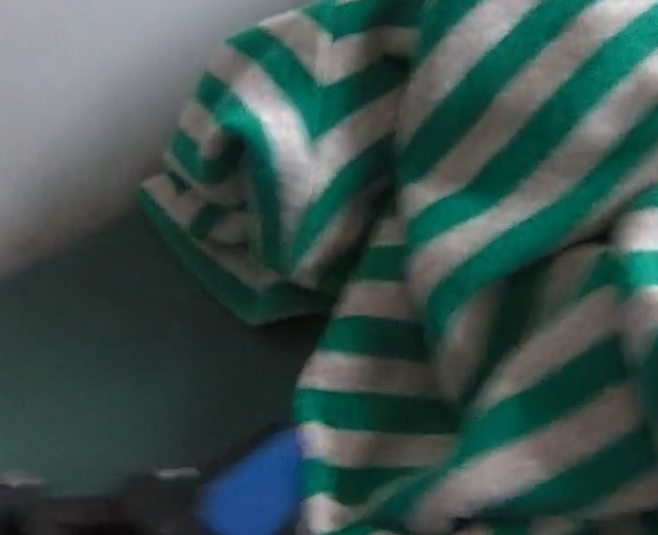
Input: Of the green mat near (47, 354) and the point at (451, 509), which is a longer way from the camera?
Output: the green mat near (47, 354)
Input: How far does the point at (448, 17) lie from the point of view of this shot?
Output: around 6 inches
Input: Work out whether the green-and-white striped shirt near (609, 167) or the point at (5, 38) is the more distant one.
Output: the point at (5, 38)
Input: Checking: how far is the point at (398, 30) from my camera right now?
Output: around 7 inches
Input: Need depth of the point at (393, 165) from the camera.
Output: around 7 inches
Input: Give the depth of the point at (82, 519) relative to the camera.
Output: around 4 inches
